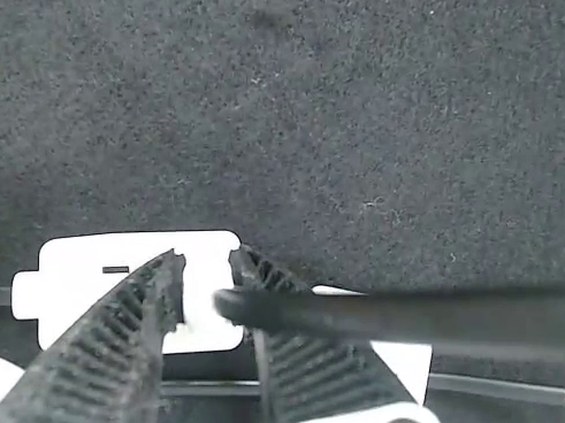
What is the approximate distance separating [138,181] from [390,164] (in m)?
0.073

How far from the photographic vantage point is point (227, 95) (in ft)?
0.481

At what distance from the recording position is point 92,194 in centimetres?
14.0

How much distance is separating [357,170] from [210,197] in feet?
0.142

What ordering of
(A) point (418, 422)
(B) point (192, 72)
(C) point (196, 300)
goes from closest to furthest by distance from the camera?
(A) point (418, 422) < (C) point (196, 300) < (B) point (192, 72)

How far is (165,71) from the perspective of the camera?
0.144 meters

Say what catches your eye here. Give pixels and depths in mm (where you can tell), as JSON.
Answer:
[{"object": "black cord", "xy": [434, 309]}, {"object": "white outlet", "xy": [84, 281], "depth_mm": 127}]

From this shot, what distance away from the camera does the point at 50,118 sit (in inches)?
5.43

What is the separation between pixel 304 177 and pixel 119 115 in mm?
55

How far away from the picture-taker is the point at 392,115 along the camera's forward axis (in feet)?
0.511

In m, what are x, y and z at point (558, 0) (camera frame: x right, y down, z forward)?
(0.085, -0.065, 0.167)

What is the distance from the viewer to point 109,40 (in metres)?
0.141

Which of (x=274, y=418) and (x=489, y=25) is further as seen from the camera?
(x=489, y=25)

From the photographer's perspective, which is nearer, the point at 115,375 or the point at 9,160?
the point at 115,375

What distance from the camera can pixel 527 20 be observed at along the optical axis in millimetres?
165

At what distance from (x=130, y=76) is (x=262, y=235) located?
0.058 meters

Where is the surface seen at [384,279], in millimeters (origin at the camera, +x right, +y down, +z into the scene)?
(29, 20, 155)

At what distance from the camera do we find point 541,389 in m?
0.164
